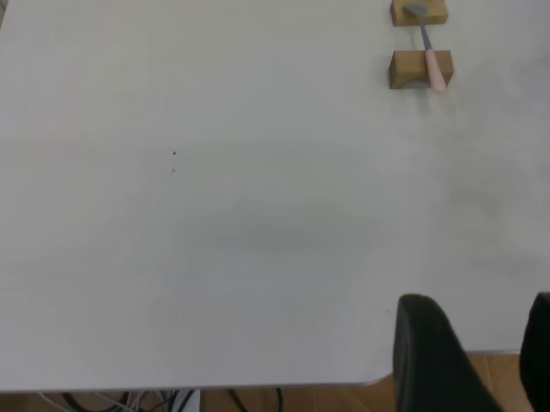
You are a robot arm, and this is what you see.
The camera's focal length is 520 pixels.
Question: Checking: how far is the spoon at (x=431, y=58) from my camera right now?
Answer: From the lens, the spoon at (x=431, y=58) is about 0.550 m away.

Question: Say the depth of the surface at (x=174, y=286).
Answer: The distance between the lens and the surface at (x=174, y=286) is 0.480 m.

Question: Depth to the surface at (x=295, y=80), please.
Answer: Looking through the camera, the surface at (x=295, y=80) is about 0.582 m away.

Question: Would you say the surface at (x=153, y=280) or the surface at (x=396, y=57) is farther from the camera?
Answer: Between the surface at (x=153, y=280) and the surface at (x=396, y=57), the greater distance from the camera belongs to the surface at (x=396, y=57).

Question: I want to know how far the surface at (x=523, y=172) is from the camera.
Answer: The distance from the camera to the surface at (x=523, y=172) comes out to 0.531 m.

Question: How far away from the viewer does the surface at (x=189, y=83) sit?
Answer: Looking through the camera, the surface at (x=189, y=83) is about 0.580 m away.

Question: Along the viewing direction, how far away is the surface at (x=181, y=61)?
Answer: As far as I can tell, the surface at (x=181, y=61) is 0.593 m from the camera.

